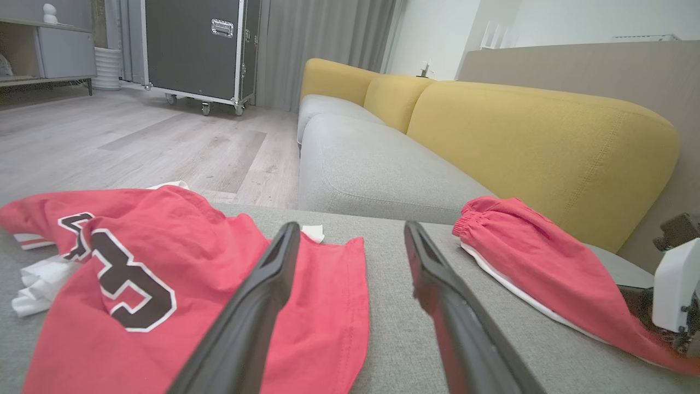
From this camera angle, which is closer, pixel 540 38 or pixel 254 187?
pixel 254 187

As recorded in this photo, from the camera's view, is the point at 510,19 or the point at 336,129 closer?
the point at 336,129

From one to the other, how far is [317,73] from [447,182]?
7.201 feet

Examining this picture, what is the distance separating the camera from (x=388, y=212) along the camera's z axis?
2.022ft

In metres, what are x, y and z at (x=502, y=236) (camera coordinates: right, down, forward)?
(0.185, 0.033, 0.325)

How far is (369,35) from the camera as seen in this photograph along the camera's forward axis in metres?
3.123

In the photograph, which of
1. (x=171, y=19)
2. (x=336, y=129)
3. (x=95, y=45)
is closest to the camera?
(x=336, y=129)

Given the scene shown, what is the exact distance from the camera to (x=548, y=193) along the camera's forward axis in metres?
0.703

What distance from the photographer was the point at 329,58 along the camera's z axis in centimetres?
315.5

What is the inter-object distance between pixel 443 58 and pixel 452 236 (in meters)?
1.933

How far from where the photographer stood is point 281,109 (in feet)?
10.827

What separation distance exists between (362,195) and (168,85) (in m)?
2.304

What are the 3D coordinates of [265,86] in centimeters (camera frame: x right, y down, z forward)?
(-102.3, -147.0, 317.1)

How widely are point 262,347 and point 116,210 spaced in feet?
0.812

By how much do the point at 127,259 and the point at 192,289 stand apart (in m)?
0.046

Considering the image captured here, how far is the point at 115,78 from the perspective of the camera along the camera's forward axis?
2292 millimetres

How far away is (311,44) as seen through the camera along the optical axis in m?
3.057

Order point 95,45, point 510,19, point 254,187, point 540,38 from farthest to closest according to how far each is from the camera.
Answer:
point 95,45 → point 510,19 → point 540,38 → point 254,187

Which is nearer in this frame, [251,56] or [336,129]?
[336,129]

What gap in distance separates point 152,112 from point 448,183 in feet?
7.414

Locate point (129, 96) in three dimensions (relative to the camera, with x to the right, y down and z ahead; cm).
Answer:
(-194.2, -99.9, 226.6)

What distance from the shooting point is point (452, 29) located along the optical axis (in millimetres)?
1810

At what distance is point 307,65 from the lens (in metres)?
2.493
